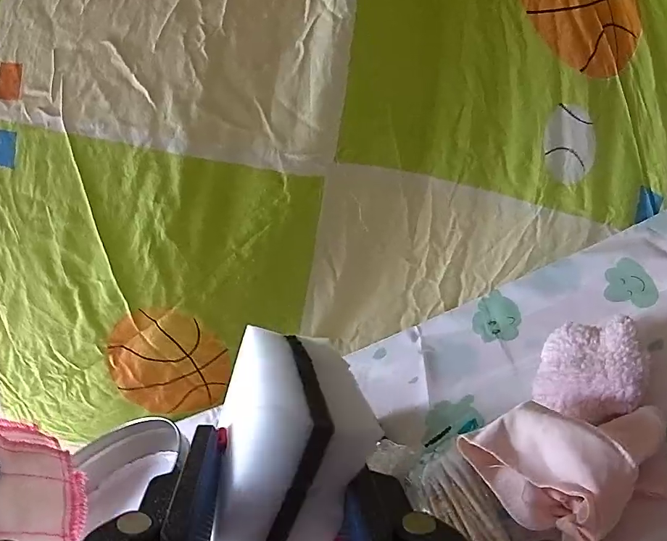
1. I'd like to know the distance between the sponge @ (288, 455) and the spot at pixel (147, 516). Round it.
3 cm
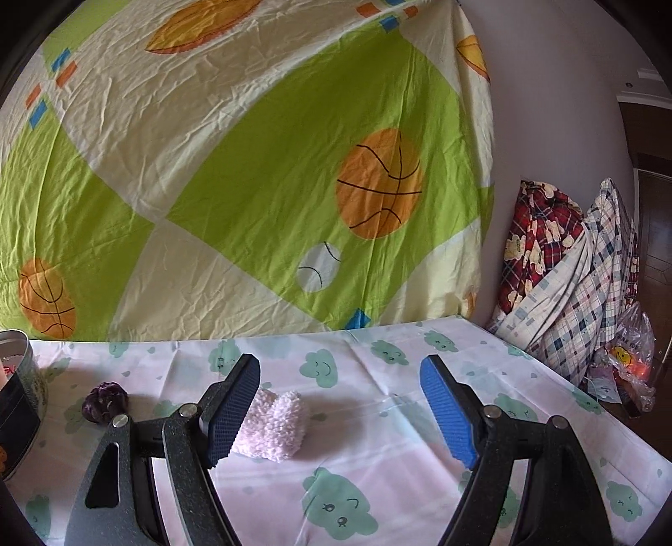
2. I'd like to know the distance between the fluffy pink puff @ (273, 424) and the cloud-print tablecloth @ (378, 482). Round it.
9 cm
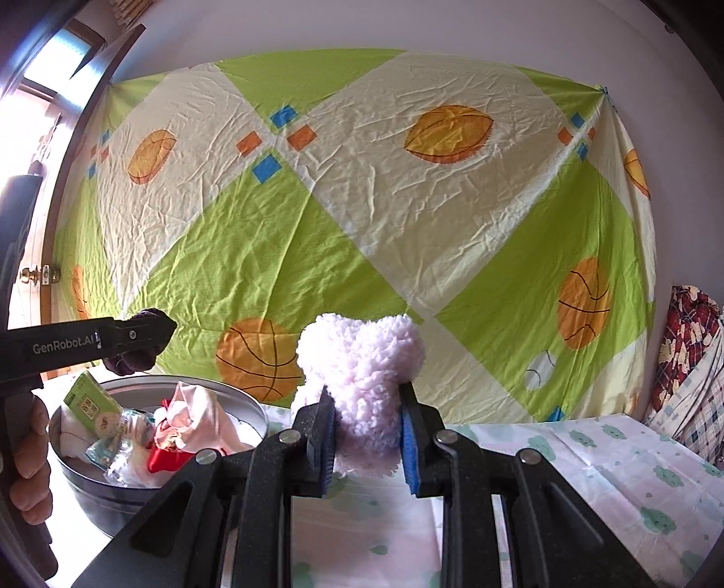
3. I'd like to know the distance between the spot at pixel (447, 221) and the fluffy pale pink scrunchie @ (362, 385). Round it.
33 cm
